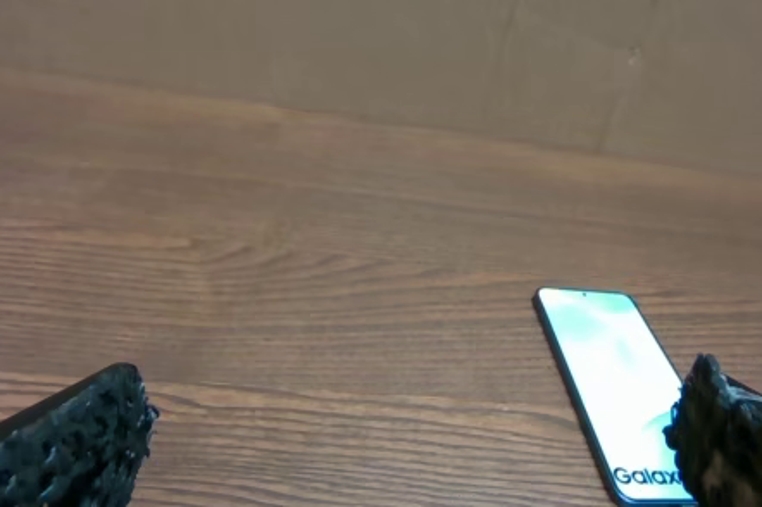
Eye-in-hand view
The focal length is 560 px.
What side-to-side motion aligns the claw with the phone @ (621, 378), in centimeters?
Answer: Roughly 12.0 cm right for the phone @ (621, 378).
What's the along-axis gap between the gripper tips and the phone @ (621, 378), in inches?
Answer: Estimated 7.2 in.
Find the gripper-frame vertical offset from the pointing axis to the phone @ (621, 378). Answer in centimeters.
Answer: The gripper should go 17.2 cm down.
